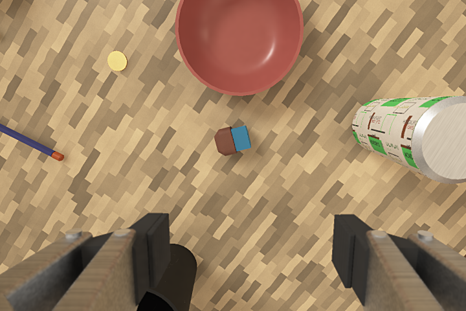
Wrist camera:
For the bowl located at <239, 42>, what's the left/right correction for the gripper? -> Left 1.3cm
Compute the distance along the gripper's forward axis from the finger tips to the coin. -> 20.0cm
What's the left-right and up-down distance between where the gripper is pointing and the plug? -> Left 2.0cm, then up 1.8cm
Say whether the arm needs to shift left or right to align with the pencil located at <24, 139>. -> Left
Which is nearer the gripper: the cup, or the can? -> The can
Give the two-axis move, ignoring depth, that centers the gripper on the coin. -> Left 13.7cm, then up 9.6cm
